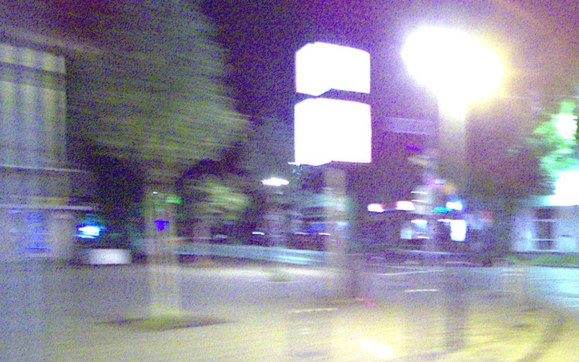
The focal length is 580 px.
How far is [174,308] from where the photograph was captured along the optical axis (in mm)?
10044

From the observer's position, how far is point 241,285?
15.8m

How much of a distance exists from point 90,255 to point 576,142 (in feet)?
88.2

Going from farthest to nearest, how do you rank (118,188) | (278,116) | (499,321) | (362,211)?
(362,211), (118,188), (278,116), (499,321)

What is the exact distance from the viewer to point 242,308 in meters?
10.9

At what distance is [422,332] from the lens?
7914 millimetres

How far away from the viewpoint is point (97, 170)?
124ft

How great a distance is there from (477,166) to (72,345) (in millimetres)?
26565

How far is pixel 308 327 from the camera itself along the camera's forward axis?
8470 mm

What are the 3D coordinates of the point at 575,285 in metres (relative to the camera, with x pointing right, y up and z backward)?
(8.30, -2.90, -15.82)

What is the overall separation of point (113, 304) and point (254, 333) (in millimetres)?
4900

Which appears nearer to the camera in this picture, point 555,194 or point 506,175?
point 506,175

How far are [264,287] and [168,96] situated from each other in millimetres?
7307

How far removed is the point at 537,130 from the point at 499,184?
325cm

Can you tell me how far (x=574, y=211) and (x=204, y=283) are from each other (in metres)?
27.4

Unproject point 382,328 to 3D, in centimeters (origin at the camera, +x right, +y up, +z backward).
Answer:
(136, -208, -837)

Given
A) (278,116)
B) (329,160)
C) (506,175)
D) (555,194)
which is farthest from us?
(555,194)

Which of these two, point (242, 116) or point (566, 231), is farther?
point (566, 231)

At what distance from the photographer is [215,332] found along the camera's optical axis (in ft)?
26.9

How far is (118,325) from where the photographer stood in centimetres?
909

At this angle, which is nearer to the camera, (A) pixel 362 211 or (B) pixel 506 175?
(B) pixel 506 175

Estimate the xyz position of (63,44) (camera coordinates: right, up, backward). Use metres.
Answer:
(-1.10, 0.64, -3.21)

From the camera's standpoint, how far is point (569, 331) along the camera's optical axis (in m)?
8.32
